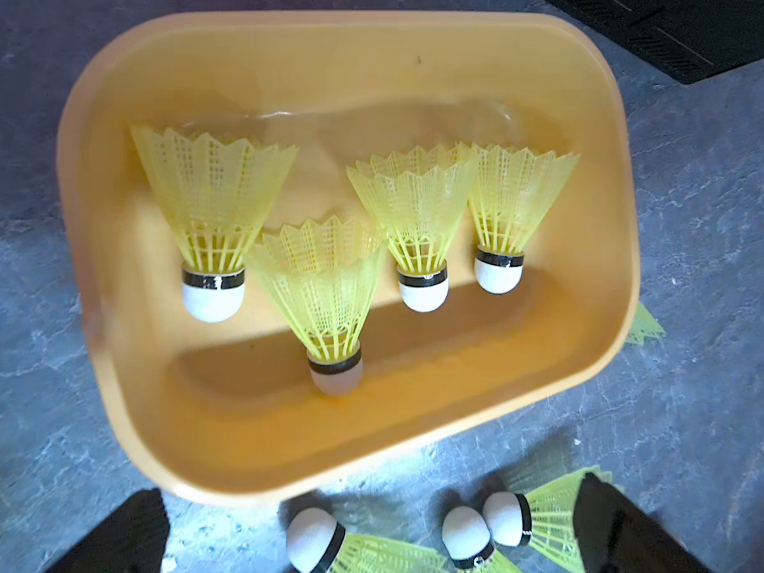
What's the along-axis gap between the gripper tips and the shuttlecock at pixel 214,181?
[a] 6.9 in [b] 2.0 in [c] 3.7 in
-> [c]
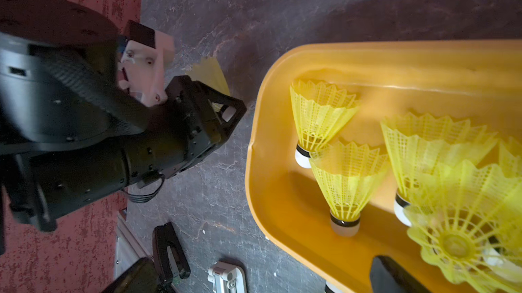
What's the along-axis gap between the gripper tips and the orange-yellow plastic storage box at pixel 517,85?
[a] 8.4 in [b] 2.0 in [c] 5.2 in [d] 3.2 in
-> [d]
